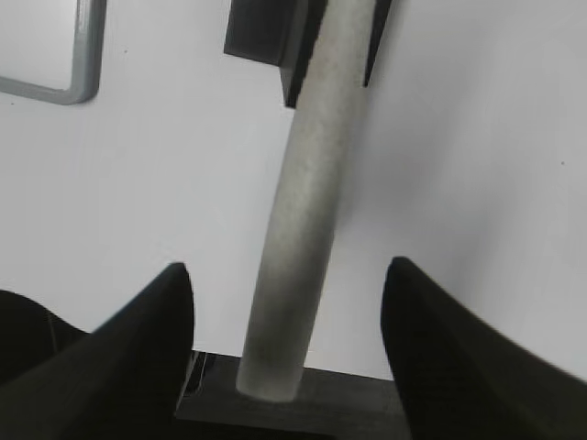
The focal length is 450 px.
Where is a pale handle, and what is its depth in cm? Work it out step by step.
Position in the image: (307, 203)
Edges: (276, 190), (338, 204)
Span in pixels = √((338 - 276)² + (204 - 190)²) = 64 px
Real span ≈ 1.6 cm
Distance from the camera = focal length × real span / span in pixels = 450 × 1.6 / 64 = 11.2 cm
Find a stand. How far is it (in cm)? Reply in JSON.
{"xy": [267, 27], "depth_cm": 22.6}
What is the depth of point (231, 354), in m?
0.31
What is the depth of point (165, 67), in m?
0.23
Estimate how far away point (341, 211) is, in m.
0.27
